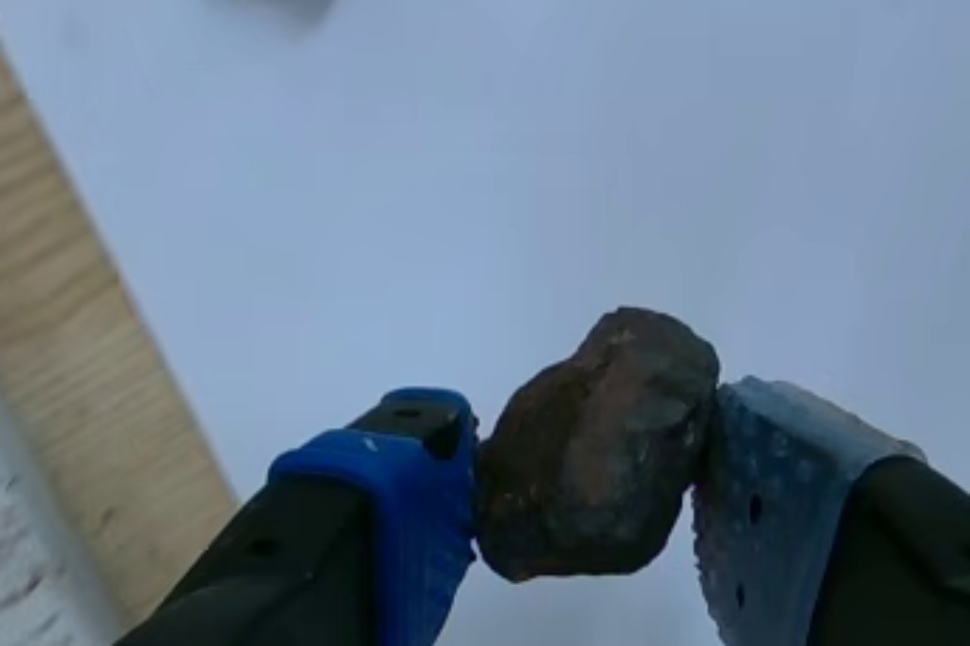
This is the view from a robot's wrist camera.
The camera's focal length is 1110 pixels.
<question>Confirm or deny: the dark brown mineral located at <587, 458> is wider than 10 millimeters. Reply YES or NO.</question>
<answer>YES</answer>
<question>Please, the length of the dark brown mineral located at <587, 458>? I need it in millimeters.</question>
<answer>36 millimeters</answer>
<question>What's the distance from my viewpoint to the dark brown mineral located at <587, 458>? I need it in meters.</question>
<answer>0.127 meters</answer>
